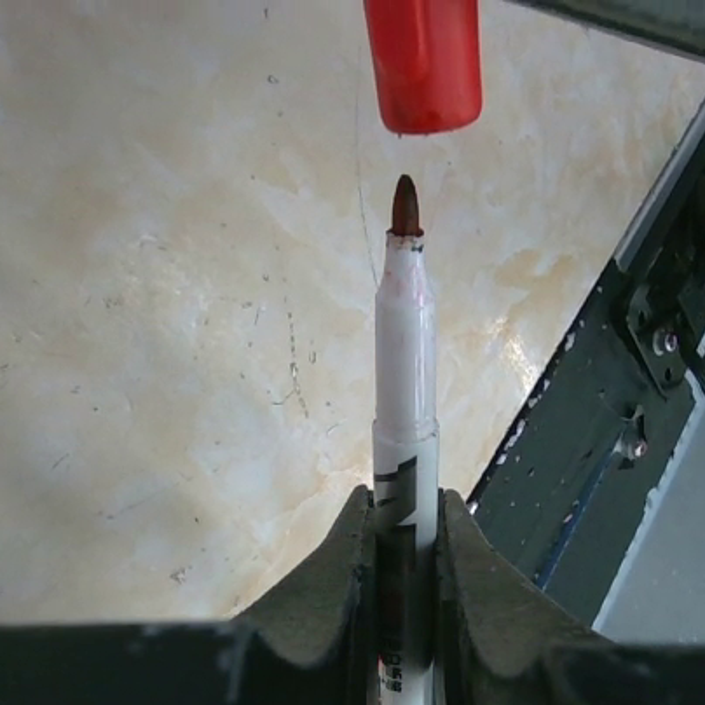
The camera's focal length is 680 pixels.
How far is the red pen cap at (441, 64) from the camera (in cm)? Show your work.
Actual size ≈ 1.0 cm
Opposite edges: (375, 68), (479, 63)
Apparent size = √((479 - 375)² + (68 - 63)²) = 104 px
Depth = focal length × actual size / apparent size = 680 × 1.0 / 104 = 6.5 cm
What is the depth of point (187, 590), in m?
0.19
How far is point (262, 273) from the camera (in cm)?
19.3
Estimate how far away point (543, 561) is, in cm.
29.9
